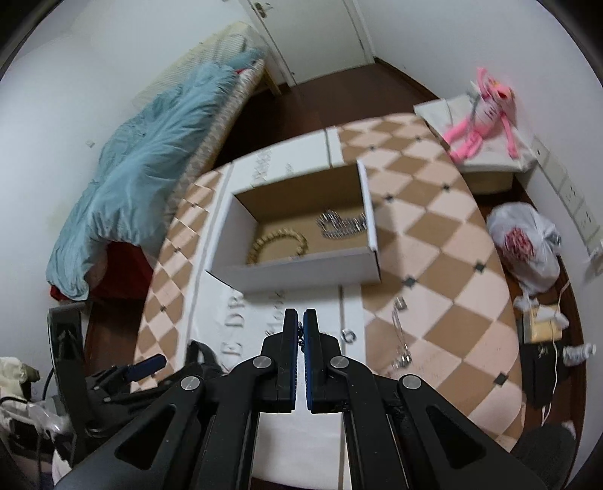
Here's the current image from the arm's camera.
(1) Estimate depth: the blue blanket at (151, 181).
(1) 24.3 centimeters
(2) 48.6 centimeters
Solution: 2
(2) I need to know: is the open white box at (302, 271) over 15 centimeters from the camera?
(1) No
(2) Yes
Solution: 2
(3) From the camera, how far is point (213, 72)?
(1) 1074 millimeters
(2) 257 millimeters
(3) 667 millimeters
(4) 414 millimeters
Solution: 1
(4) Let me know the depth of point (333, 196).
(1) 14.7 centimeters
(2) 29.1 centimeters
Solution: 2
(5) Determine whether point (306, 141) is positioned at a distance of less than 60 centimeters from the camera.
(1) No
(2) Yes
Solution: 2
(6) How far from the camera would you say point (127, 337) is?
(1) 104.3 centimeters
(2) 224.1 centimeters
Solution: 1
